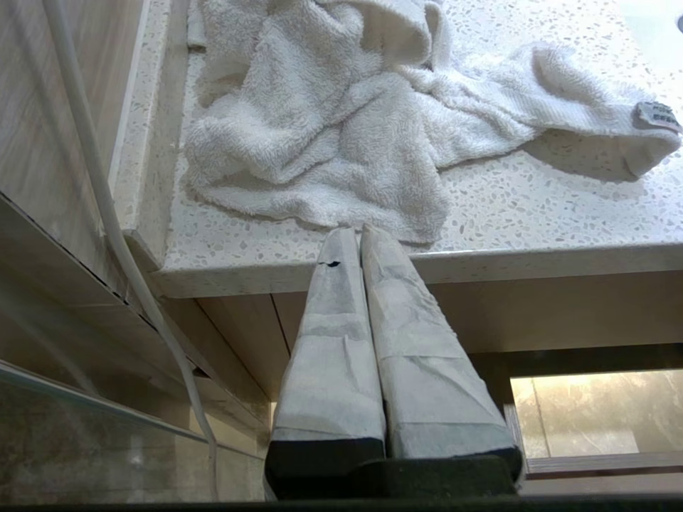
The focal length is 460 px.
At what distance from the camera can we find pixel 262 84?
250 mm

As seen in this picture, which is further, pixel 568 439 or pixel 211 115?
pixel 568 439

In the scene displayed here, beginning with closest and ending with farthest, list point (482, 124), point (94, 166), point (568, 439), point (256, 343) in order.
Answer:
point (94, 166)
point (482, 124)
point (256, 343)
point (568, 439)

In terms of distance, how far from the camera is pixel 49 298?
21.1cm

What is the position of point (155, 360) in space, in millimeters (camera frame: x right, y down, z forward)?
(-132, 74, 315)

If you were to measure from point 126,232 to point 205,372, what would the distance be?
0.189 metres

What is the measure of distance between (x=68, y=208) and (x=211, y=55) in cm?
12.7

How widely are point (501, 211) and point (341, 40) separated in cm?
13.1

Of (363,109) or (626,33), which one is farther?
(626,33)

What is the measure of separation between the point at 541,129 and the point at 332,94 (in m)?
0.126

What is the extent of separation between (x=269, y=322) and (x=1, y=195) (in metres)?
0.262

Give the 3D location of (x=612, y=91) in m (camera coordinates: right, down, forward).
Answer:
(0.148, -0.090, 0.260)

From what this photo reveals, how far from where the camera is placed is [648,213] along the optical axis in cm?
27.6

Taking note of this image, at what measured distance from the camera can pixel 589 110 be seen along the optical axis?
0.862 feet

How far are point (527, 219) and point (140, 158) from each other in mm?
216

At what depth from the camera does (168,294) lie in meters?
0.264

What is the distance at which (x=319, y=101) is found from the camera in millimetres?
249

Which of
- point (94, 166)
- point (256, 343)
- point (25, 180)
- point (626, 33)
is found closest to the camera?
point (25, 180)

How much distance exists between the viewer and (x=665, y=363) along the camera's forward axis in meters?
0.825

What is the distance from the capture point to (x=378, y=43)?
0.248 meters

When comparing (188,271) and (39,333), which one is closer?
(39,333)

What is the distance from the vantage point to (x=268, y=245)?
0.250 meters

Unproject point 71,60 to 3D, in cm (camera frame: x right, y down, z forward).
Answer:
(-10.5, -7.6, 17.2)
